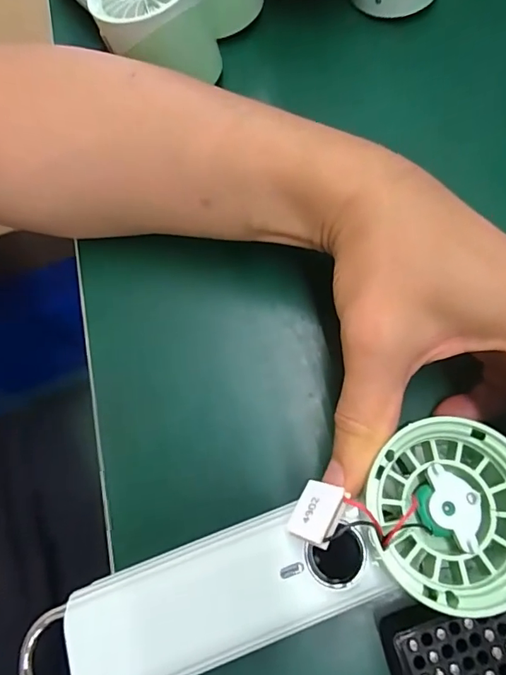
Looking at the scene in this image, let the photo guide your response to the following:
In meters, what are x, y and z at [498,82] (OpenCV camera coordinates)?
(0.203, -0.211, 0.360)

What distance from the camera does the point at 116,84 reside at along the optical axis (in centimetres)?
21.1

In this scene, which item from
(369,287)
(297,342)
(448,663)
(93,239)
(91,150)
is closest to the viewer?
(369,287)

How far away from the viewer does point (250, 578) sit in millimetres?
178

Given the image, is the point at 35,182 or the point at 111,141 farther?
the point at 35,182

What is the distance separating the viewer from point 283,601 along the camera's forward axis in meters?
0.176

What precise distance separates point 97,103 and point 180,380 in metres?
0.140

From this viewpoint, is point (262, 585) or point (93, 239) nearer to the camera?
point (262, 585)

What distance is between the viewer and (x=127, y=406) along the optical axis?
0.251 metres

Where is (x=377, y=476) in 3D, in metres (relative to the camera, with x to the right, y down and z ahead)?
(0.045, 0.050, 0.172)

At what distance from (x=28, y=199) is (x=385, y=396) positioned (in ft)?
0.665

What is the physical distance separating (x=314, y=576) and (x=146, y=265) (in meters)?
0.179

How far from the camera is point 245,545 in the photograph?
0.600 ft

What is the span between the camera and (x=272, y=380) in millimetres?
245

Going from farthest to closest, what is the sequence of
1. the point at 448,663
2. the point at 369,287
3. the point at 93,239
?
the point at 93,239 > the point at 448,663 > the point at 369,287

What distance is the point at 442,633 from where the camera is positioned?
193 mm

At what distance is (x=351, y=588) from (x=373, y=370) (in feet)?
0.257

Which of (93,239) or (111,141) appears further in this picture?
(93,239)

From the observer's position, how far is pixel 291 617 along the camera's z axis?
0.175 m

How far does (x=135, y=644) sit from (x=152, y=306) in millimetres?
153

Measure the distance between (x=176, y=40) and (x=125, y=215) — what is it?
121 mm

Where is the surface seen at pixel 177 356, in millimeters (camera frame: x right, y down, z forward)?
(-40, 9, 256)

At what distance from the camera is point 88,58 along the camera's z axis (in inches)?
8.81
